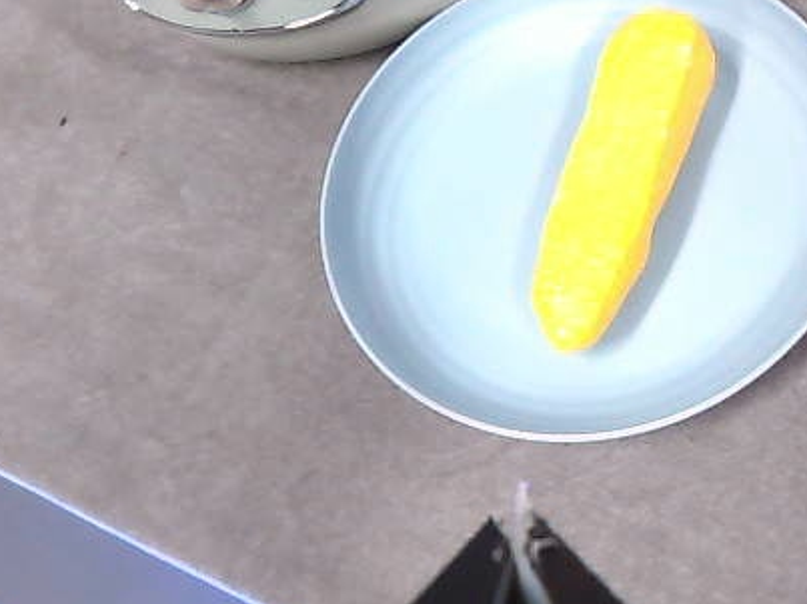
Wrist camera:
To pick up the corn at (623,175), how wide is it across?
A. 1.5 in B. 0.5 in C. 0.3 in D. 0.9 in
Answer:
A
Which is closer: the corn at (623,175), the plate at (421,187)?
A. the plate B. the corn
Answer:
B
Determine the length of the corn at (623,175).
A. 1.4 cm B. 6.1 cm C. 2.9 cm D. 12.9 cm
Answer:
D
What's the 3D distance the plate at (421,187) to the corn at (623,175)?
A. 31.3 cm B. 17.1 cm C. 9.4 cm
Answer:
C
